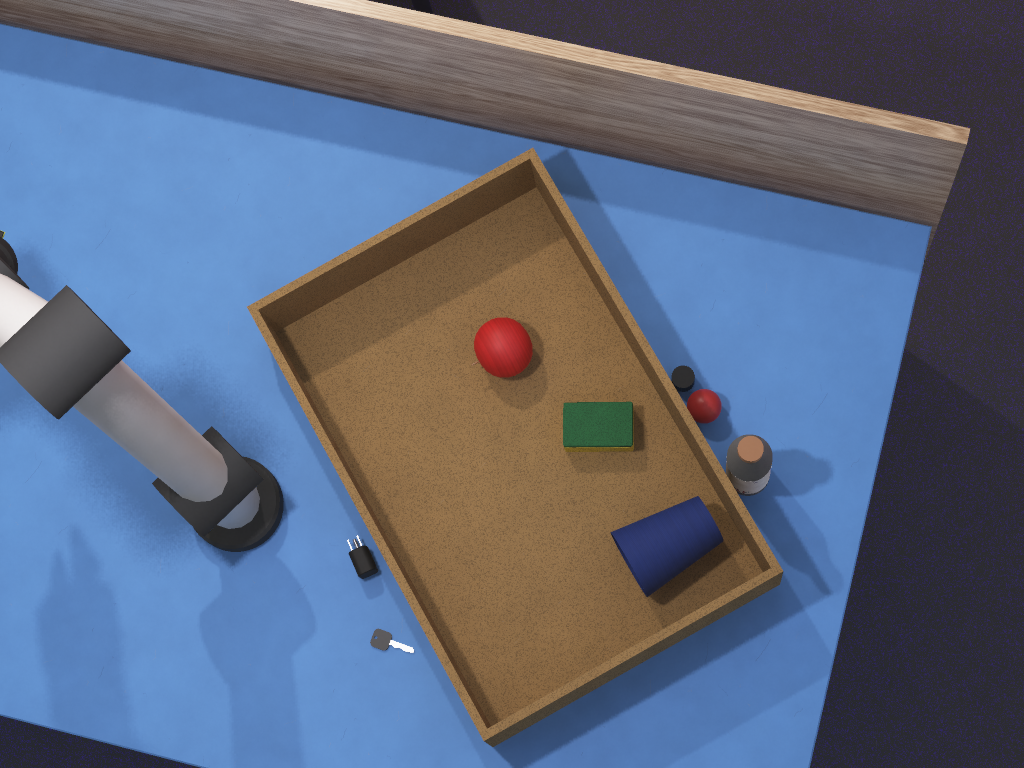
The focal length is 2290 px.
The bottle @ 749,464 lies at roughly 2.67 m from the camera.
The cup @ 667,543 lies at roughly 2.72 m from the camera.
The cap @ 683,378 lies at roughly 2.82 m from the camera.
